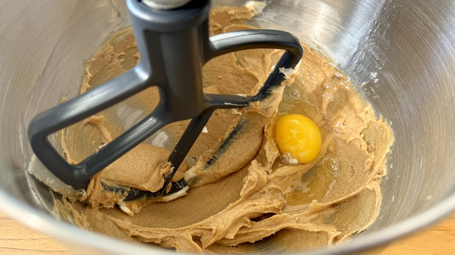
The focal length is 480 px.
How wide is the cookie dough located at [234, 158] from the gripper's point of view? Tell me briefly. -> Approximately 20.6cm.
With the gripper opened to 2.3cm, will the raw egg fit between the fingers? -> No.
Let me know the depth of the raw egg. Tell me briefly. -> Depth: 31.9cm.
